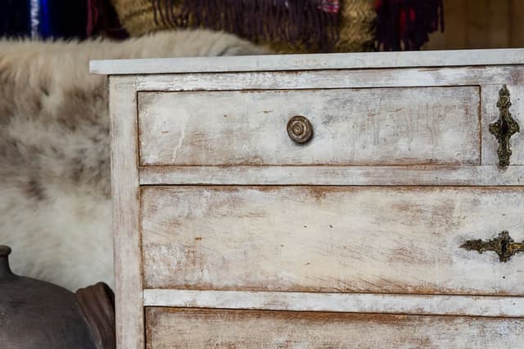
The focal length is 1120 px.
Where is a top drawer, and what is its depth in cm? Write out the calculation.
Position in the image: (327, 118)
Opposite edges: (141, 130), (480, 127)
Apparent size = sqrt((480 - 141)^2 + (130 - 127)^2) = 339 px
Physical size: about 43.8 cm
Distance = focal length * physical size / apparent size = 1120 * 43.8 / 339 = 144.7 cm
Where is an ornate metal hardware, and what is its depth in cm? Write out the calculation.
Position in the image: (503, 127)
Opposite edges: (503, 167), (504, 85)
Apparent size = sqrt((504 - 503)^2 + (167 - 85)^2) = 82 px
Physical size: about 10.3 cm
Distance = focal length * physical size / apparent size = 1120 * 10.3 / 82 = 140.7 cm
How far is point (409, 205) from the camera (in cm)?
144.6
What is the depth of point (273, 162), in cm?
146.5
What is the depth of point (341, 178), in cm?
145.1
